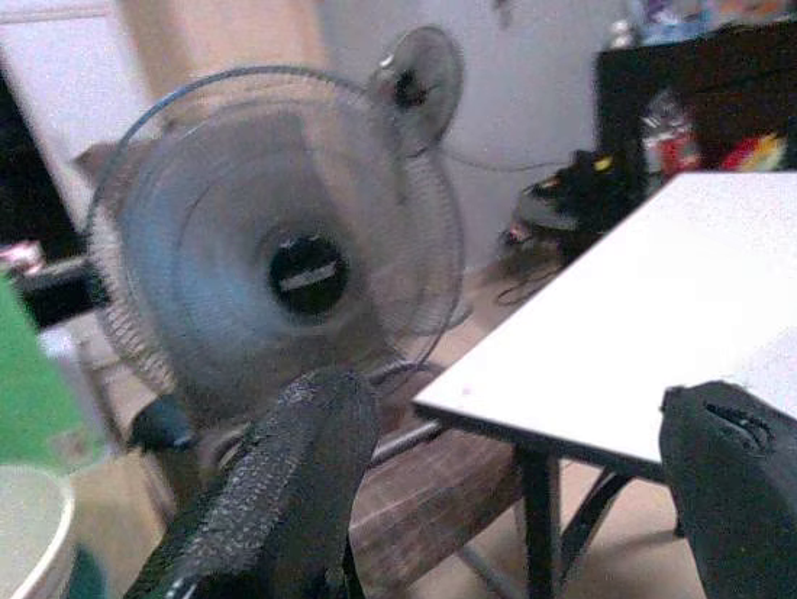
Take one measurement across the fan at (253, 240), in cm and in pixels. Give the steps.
Physical span: about 40.5 cm
Edges: (93, 272), (454, 201)
Span in pixels = sqrt((454 - 93)^2 + (272 - 201)^2) = 368 px
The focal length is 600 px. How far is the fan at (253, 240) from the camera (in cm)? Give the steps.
Depth = focal length * physical span / span in pixels = 600 * 40.5 / 368 = 66.0 cm
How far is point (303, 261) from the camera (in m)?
0.670
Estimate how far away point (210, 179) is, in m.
0.618
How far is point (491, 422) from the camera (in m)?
0.390
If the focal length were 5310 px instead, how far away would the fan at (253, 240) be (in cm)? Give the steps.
Depth = focal length * physical span / span in pixels = 5310 * 40.5 / 368 = 584.4 cm
